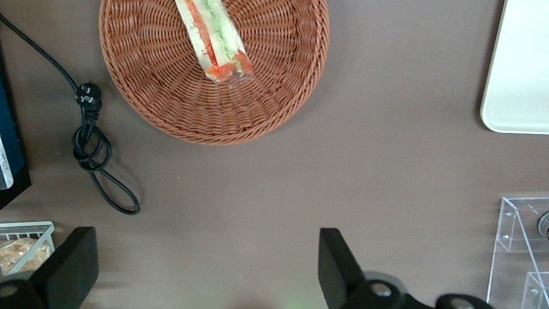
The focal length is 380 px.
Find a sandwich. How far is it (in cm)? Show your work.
Pixel: (211, 27)
Edges: (188, 36), (230, 18)
Size in pixels = √((230 − 188)² + (36 − 18)²) = 46 px
True size ≈ 5.3 cm
Distance from the camera = focal length × true size / size in pixels = 380 × 5.3 / 46 = 43.8 cm
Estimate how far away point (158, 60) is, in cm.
53.3
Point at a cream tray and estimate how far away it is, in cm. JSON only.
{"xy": [521, 40], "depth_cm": 49.5}
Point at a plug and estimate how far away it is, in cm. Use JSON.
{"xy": [90, 99], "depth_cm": 54.5}
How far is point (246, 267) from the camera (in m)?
0.649
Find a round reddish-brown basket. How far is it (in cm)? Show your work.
Pixel: (140, 59)
Edges: (99, 26), (328, 26)
Size in pixels = 328 − 99 = 229 px
True size ≈ 29.0 cm
Distance from the camera = focal length × true size / size in pixels = 380 × 29.0 / 229 = 48.1 cm
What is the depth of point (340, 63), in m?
0.530
